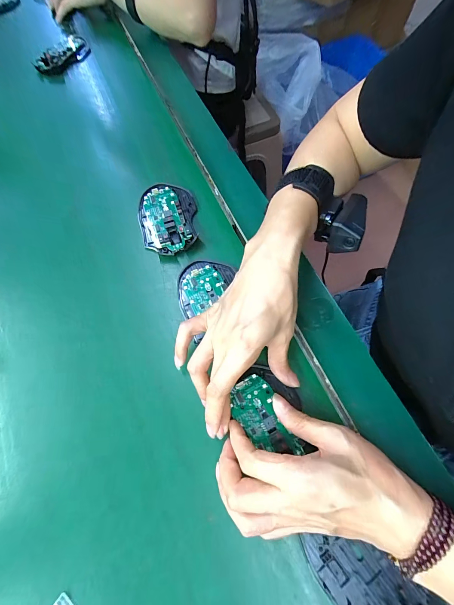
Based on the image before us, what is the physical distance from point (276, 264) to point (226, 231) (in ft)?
0.469

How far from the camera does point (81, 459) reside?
0.841 ft

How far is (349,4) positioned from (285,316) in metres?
2.070

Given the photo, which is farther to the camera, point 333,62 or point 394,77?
point 333,62

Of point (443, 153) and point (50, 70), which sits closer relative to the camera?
point (443, 153)

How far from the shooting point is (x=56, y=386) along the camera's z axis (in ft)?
0.924

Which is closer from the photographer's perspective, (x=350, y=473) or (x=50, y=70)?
(x=350, y=473)

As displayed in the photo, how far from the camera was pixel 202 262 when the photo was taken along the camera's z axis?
1.054 feet

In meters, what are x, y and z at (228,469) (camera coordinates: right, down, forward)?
(0.001, 0.134, 0.219)

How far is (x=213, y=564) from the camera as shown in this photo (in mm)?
227

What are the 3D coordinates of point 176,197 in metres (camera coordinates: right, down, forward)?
(-0.066, -0.137, 0.357)

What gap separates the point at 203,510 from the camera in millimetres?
241

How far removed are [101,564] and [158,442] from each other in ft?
0.331

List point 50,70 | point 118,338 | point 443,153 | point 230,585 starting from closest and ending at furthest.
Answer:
point 443,153
point 230,585
point 118,338
point 50,70

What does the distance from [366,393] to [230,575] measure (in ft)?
0.638

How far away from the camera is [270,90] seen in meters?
1.066

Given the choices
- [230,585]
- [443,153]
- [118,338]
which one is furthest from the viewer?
[118,338]

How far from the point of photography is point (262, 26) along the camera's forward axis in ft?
4.761

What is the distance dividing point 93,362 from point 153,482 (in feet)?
0.437

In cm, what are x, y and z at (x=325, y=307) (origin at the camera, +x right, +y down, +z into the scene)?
(10.8, 0.5, 29.7)

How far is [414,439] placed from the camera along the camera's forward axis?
0.801 ft

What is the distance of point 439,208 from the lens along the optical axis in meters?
0.179

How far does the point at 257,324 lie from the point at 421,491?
0.158m
